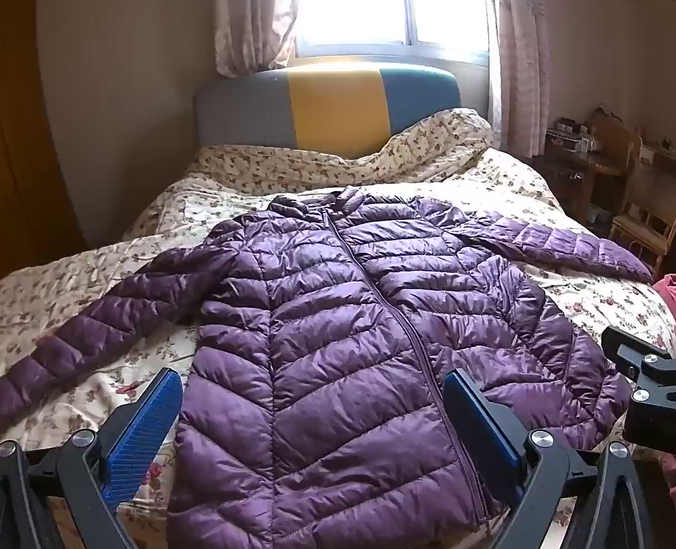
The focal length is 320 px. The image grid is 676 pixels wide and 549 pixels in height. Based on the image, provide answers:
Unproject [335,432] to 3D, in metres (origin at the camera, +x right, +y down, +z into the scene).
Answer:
(-0.001, 0.122, 0.225)

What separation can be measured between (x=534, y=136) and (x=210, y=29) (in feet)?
5.408

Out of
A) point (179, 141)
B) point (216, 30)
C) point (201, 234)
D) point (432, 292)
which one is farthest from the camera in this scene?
point (179, 141)

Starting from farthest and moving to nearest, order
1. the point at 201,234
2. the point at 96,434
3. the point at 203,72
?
the point at 203,72 → the point at 201,234 → the point at 96,434

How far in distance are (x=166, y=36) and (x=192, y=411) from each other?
1.620m

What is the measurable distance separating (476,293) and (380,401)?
21.2cm

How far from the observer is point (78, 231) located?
4.509 ft

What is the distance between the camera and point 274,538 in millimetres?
155

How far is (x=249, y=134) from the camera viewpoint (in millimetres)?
1083

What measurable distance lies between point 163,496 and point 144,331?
8.40 inches

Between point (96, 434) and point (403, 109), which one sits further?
point (403, 109)

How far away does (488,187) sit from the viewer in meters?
0.916

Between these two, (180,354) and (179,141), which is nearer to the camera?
(180,354)

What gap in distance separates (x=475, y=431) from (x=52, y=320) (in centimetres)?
61.9

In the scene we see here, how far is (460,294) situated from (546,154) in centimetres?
166.1

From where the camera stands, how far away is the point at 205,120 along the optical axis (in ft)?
3.405

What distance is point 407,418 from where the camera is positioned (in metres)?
0.228

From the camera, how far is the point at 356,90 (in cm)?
109.7

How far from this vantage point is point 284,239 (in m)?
0.492

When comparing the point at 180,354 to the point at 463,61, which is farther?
the point at 463,61

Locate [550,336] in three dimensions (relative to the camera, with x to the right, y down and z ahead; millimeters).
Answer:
(240, 66, 293)

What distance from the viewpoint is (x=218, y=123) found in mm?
1050

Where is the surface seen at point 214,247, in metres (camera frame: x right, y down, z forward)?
(-0.170, -0.038, 0.414)
